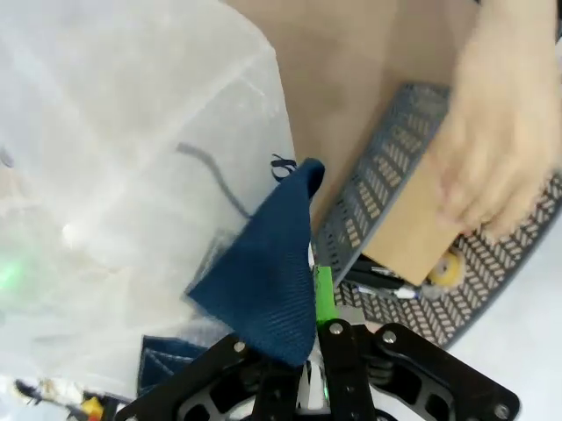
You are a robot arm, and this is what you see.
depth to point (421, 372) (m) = 0.079
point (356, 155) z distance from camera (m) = 0.366
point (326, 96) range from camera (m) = 0.330
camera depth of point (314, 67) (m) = 0.314
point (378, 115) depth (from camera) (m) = 0.342
